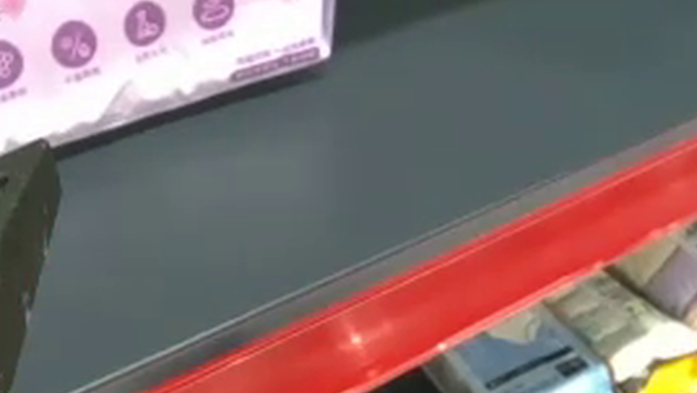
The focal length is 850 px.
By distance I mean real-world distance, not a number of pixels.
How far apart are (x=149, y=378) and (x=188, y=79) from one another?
0.148 m

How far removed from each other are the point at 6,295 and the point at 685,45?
1.393 feet

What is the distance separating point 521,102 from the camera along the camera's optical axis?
1.371ft

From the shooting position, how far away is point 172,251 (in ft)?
1.128

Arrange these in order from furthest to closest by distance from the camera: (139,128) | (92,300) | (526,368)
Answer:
(526,368) → (139,128) → (92,300)

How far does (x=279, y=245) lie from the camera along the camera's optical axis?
0.345 m

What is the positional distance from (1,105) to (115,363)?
0.415 feet

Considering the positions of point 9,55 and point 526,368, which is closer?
point 9,55

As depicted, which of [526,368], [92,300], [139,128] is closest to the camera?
[92,300]

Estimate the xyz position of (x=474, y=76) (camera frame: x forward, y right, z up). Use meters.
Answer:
(0.435, 0.064, 0.060)

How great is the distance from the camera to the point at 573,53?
1.481 ft

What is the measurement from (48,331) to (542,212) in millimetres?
208

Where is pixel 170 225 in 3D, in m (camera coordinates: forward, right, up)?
(0.356, -0.075, -0.012)

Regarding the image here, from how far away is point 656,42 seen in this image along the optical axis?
460mm

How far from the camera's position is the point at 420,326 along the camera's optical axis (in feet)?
1.148

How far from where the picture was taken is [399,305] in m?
0.342

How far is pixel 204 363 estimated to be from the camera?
1.020ft

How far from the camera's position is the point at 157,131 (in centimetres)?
40.4

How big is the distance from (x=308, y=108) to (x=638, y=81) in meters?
0.166

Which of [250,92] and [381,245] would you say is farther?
[250,92]

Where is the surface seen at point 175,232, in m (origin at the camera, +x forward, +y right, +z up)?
(0.352, -0.072, -0.015)

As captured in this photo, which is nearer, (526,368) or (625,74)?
(625,74)

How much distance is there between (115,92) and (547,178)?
0.194m
